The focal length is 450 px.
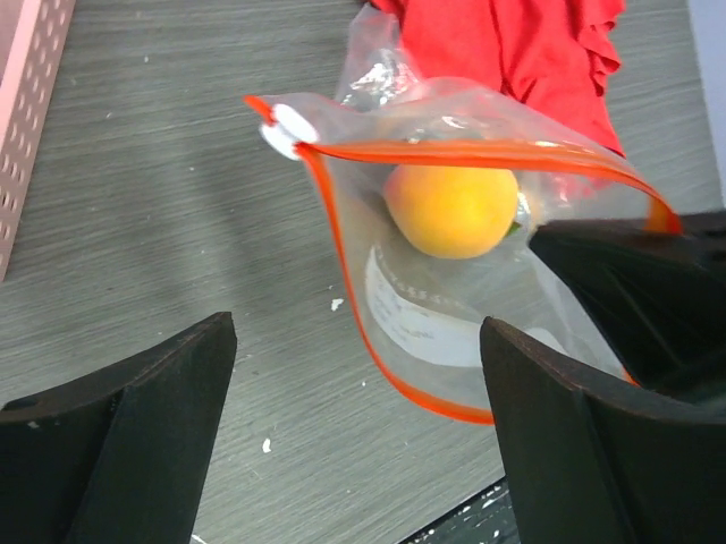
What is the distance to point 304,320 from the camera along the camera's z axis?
12.17 inches

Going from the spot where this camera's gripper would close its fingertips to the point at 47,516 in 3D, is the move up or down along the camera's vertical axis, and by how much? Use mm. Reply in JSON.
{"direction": "down", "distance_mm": 18}

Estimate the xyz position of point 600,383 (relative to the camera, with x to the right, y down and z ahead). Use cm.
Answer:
(4.7, 2.2, 8.8)

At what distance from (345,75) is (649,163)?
352 millimetres

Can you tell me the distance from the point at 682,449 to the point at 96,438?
8.3 centimetres

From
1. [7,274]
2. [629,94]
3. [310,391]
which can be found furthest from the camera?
[629,94]

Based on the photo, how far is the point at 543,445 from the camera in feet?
0.311

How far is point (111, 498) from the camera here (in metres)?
0.075

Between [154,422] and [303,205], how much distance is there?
0.235 meters

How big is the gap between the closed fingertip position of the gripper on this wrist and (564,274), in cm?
10.4

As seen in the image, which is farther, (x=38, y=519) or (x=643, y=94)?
(x=643, y=94)

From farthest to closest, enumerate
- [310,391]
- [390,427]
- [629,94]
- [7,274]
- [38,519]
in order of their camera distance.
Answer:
1. [629,94]
2. [390,427]
3. [310,391]
4. [7,274]
5. [38,519]

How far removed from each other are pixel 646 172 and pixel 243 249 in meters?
0.429

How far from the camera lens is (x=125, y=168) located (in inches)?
10.41

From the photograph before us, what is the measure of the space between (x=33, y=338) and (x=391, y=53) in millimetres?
295

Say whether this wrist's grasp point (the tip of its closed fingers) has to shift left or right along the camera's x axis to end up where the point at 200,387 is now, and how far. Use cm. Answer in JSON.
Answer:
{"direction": "left", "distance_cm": 4.0}

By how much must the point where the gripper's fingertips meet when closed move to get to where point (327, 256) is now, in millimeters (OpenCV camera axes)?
(-23, -29, 167)

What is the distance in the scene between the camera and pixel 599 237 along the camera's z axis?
0.570 feet

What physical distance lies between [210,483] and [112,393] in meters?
0.235

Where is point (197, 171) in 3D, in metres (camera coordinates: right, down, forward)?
(-0.105, -0.065, 0.282)

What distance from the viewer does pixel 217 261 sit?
285mm

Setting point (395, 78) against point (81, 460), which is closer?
point (81, 460)

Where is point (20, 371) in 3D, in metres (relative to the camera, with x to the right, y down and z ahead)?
(-0.188, 0.053, 0.241)

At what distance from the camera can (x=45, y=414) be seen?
0.065 meters

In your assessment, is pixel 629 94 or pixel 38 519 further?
pixel 629 94

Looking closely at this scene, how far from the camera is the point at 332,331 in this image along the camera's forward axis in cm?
31.8

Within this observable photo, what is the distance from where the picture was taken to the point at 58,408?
7.0 centimetres
